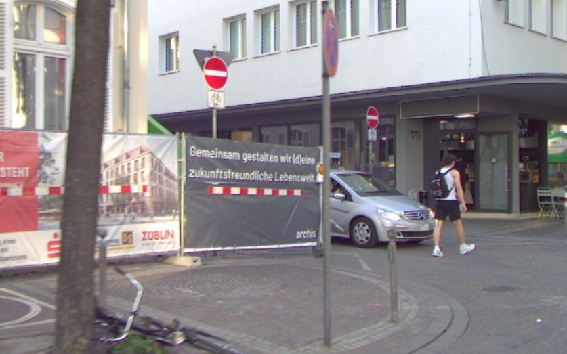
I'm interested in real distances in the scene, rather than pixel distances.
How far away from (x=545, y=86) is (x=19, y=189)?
1540cm

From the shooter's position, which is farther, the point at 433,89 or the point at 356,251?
the point at 433,89

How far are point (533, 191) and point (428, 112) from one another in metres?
5.01

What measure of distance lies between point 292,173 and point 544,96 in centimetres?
1258

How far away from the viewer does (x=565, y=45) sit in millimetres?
23434

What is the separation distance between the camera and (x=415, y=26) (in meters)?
20.6

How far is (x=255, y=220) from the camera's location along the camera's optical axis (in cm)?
1163

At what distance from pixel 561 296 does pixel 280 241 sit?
15.5 feet

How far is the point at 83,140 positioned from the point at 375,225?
9.71 m

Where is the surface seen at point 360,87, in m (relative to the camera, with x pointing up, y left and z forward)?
(2.70, -2.32, 21.85)

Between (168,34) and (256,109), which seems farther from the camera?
(168,34)

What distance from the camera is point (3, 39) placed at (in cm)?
873

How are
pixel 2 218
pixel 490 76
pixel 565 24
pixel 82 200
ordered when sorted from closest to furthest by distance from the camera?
pixel 82 200
pixel 2 218
pixel 490 76
pixel 565 24

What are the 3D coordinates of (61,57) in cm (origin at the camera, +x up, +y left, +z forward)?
(181, 346, 1012)

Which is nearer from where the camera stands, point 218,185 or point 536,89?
point 218,185

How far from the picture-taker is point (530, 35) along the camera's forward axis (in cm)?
2144

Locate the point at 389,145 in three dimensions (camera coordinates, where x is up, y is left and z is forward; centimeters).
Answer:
(127, -430, 2959)

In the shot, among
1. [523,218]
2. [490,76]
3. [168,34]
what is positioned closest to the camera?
[490,76]

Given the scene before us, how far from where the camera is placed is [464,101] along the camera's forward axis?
1988 cm

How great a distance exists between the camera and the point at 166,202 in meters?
10.2

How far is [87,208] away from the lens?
5029mm

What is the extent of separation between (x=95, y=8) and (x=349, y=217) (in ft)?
33.2

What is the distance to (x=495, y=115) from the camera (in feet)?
71.0
